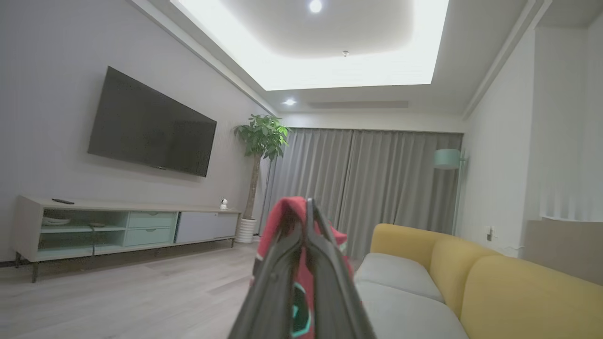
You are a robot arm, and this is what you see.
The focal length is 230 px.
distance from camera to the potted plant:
341 centimeters
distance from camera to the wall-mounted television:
220 centimeters
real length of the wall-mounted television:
120 centimeters
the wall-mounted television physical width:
73 centimeters
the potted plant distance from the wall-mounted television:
149 centimeters
